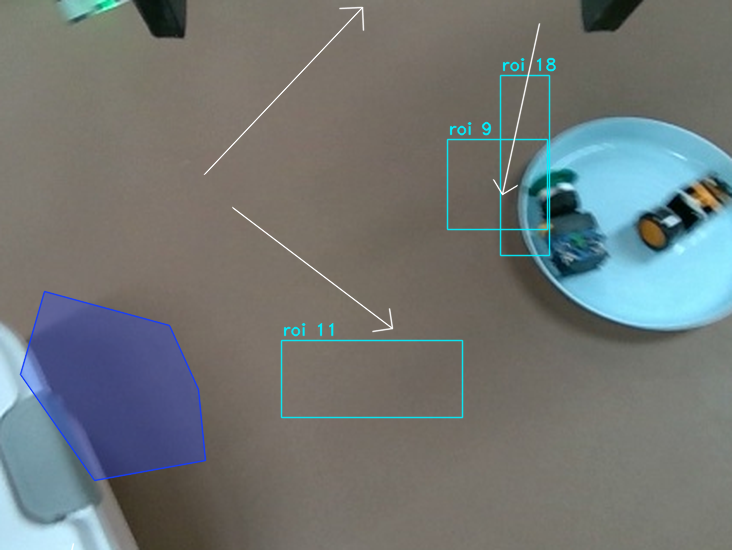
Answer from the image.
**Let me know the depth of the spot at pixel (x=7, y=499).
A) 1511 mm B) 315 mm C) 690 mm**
B) 315 mm

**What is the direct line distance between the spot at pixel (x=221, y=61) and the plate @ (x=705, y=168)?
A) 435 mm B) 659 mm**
A) 435 mm

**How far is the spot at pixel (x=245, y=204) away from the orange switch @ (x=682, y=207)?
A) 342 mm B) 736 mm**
A) 342 mm

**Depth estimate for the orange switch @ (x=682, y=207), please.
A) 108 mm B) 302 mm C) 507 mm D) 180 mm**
C) 507 mm

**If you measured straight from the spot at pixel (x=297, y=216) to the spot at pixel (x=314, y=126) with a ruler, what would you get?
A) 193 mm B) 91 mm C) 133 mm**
B) 91 mm

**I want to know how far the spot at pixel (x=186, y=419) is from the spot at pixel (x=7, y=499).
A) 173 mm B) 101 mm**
A) 173 mm

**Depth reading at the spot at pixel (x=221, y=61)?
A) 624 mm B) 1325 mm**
A) 624 mm

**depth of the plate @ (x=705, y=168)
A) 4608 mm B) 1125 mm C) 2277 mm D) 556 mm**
D) 556 mm

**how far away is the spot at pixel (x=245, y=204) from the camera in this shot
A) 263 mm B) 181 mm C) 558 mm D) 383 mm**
C) 558 mm

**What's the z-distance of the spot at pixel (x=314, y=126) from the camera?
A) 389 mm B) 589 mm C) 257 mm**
B) 589 mm

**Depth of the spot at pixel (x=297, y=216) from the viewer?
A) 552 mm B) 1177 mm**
A) 552 mm

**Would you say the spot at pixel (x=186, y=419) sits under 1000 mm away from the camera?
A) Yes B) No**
A) Yes

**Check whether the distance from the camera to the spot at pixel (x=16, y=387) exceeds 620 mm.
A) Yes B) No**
B) No

